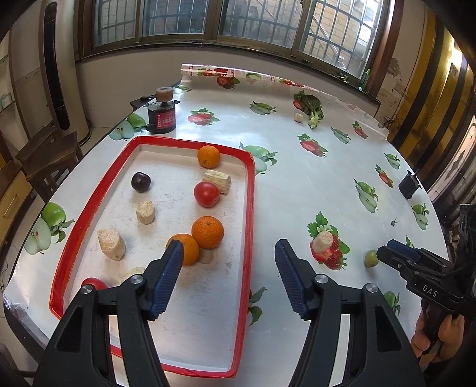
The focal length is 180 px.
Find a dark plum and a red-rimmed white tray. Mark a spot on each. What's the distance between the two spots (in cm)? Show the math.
Dark plum: at (140, 181), depth: about 22.8 cm
Red-rimmed white tray: at (251, 190), depth: about 24.3 cm
Gap across the image: about 15.0 cm
Depth gap = 24.3 - 22.8 = 1.5 cm
Distance = sqrt(gap across the image^2 + depth gap^2) = sqrt(15.0^2 + 1.5^2) = 15.1 cm
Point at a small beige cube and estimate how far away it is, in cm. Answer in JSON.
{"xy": [298, 117], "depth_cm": 45.8}
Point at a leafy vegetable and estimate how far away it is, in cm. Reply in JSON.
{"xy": [311, 107], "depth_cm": 50.7}
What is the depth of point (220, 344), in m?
0.138
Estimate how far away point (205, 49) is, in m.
0.985
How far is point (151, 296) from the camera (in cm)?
6.6
